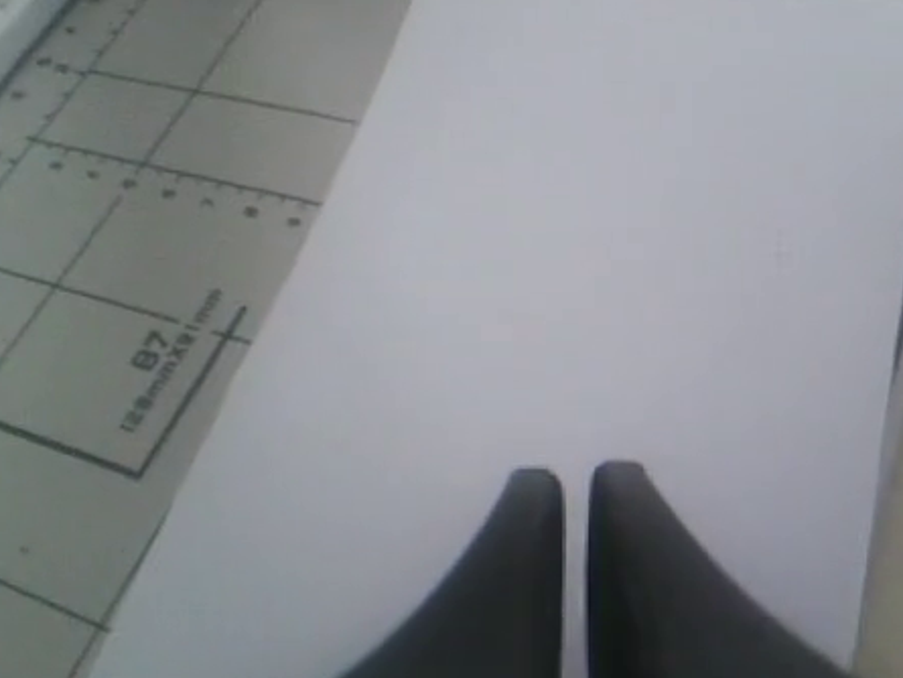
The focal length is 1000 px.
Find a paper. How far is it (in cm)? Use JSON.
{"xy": [611, 230], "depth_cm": 17.1}
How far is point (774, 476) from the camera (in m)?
0.143
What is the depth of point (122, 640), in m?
0.152
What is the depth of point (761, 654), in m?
0.074
